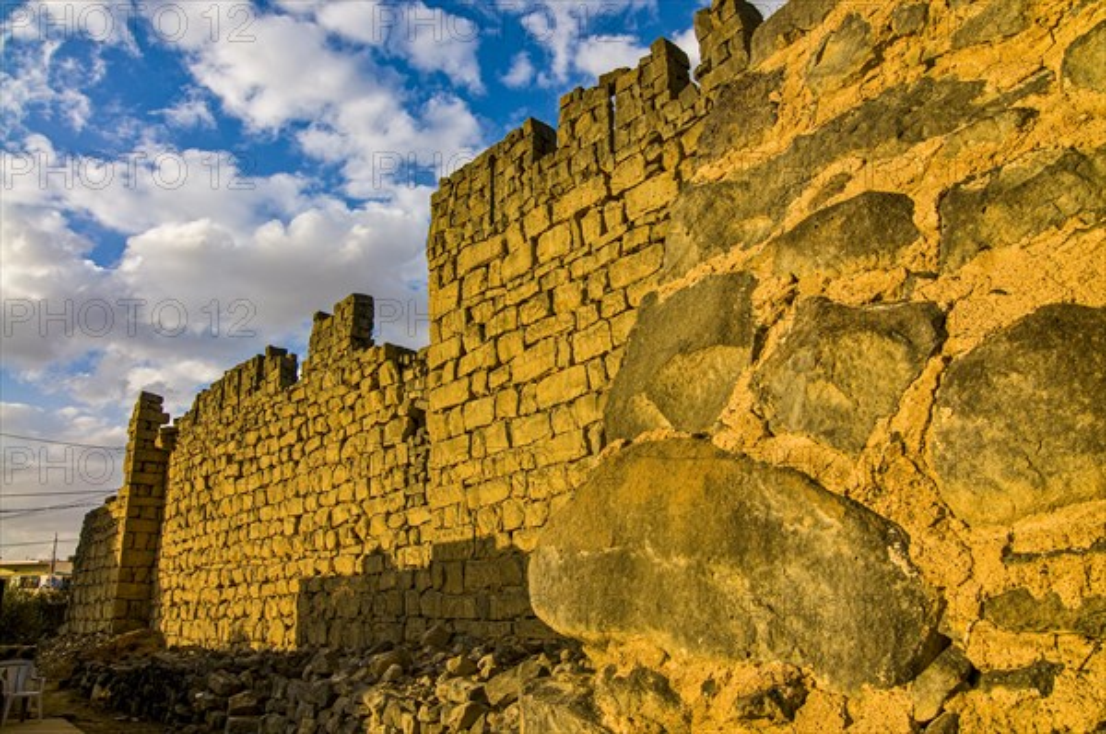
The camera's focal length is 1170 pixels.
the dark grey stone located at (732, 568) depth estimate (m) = 1.5
